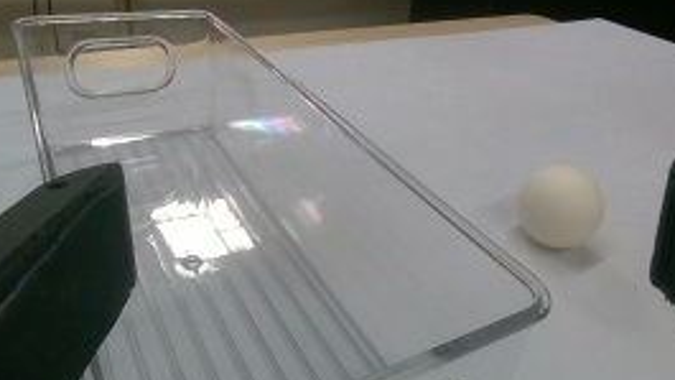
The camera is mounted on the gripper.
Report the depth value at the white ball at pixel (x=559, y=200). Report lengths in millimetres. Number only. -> 252
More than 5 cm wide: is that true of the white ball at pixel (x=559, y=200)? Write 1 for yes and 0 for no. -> 0
